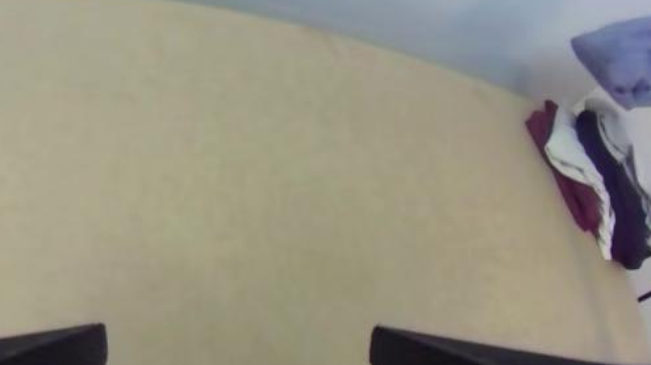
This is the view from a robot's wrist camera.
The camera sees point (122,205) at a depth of 302 millimetres.
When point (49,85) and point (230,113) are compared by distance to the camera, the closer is point (49,85).
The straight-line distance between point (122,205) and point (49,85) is 131 millimetres.
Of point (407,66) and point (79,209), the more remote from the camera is point (407,66).
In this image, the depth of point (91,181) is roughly 298 millimetres.
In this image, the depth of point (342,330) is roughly 342 millimetres.
